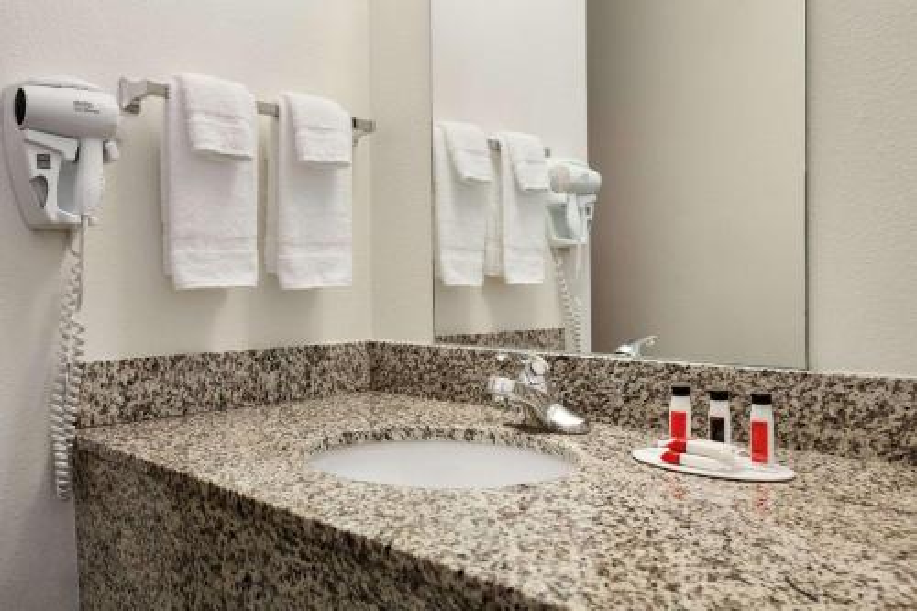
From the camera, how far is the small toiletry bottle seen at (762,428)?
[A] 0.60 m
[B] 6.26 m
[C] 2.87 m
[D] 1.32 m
D
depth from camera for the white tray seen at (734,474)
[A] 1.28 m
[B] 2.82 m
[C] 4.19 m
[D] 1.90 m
A
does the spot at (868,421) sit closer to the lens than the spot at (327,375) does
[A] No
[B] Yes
B
